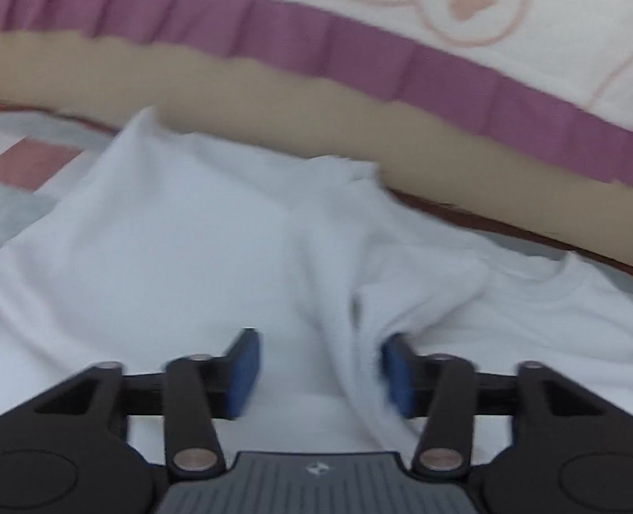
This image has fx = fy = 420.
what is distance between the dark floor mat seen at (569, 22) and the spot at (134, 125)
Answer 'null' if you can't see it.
null
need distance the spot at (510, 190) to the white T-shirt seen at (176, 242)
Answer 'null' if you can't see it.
10.0in.
